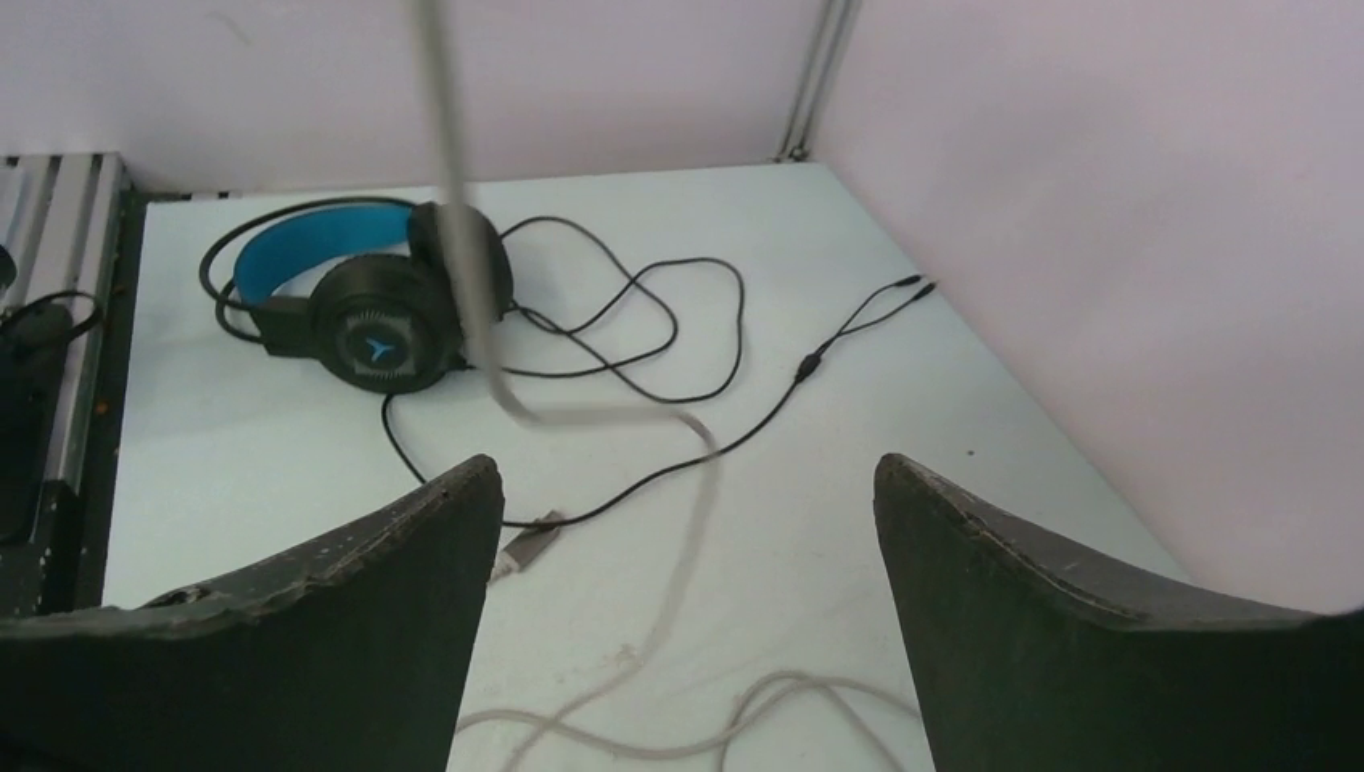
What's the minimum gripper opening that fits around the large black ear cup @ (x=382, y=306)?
About 88 mm
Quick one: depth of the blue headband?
About 576 mm
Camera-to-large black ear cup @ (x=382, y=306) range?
About 441 mm
